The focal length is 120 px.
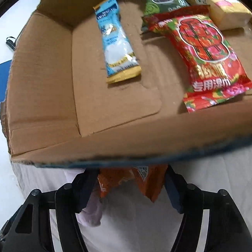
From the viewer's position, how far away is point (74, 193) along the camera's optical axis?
0.065 metres

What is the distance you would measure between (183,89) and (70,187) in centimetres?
11.8

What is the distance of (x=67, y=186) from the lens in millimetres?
70

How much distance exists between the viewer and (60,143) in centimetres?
11.8

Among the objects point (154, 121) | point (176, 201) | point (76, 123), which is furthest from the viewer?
point (76, 123)

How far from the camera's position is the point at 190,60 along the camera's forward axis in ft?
0.249

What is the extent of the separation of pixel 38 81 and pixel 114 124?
104 millimetres

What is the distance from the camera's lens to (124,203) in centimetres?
11.7

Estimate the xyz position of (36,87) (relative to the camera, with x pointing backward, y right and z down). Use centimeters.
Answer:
(-10.1, -10.0, -4.3)

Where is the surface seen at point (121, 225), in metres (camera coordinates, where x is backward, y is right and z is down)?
(-0.118, -0.007, 0.131)

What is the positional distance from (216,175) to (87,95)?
16.3 centimetres

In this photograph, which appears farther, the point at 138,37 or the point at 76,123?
the point at 76,123

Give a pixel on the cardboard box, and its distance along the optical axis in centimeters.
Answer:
(43, 87), 10.9 centimeters

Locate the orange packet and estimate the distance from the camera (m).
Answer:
(152, 183), 0.091 m

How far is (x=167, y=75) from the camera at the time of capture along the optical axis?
0.320 feet

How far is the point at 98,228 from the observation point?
0.448ft

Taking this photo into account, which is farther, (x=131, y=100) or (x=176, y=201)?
(x=131, y=100)

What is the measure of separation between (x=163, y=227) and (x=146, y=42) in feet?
0.682

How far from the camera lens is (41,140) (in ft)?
0.320
